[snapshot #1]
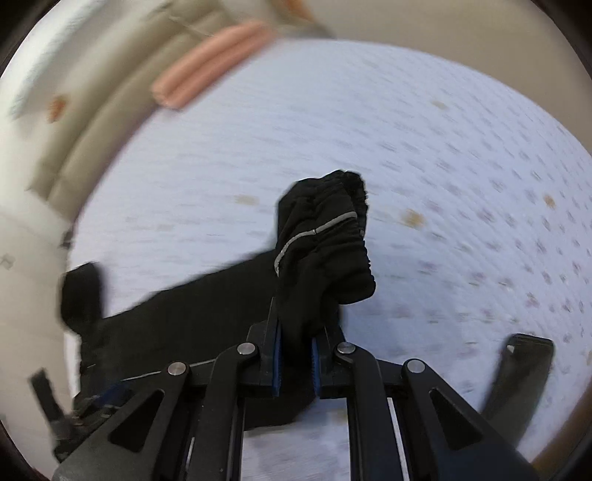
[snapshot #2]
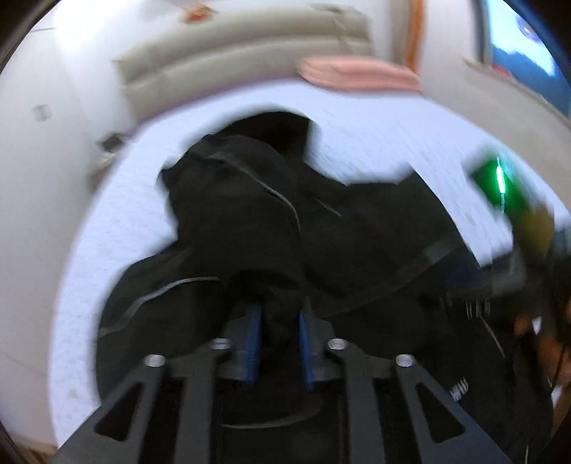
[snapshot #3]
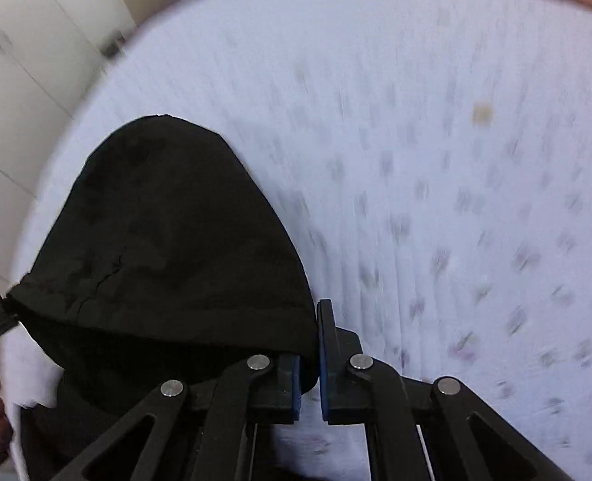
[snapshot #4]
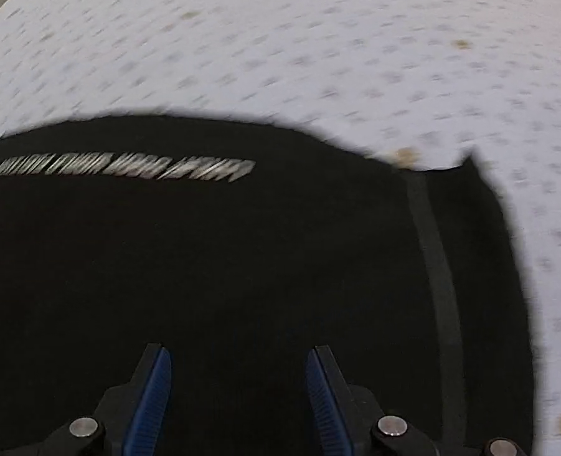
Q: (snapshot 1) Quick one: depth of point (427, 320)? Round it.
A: 19cm.
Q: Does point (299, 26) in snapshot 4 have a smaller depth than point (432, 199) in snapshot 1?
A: No.
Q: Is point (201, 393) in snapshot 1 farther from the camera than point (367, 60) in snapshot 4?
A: No.
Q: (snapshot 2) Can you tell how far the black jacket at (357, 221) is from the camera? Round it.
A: 24cm.
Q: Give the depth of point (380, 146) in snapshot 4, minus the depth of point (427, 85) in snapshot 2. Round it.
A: -95cm.
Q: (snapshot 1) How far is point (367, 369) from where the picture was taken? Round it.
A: 7cm.
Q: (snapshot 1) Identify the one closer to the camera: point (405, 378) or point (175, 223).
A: Point (405, 378).
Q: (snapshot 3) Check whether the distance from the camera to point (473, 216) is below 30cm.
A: Yes.
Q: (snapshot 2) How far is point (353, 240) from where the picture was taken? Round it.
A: 22cm.
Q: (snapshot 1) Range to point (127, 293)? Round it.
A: 48cm.
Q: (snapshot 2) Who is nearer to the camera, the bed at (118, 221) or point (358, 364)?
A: Point (358, 364).
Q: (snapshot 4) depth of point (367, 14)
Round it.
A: 42cm.
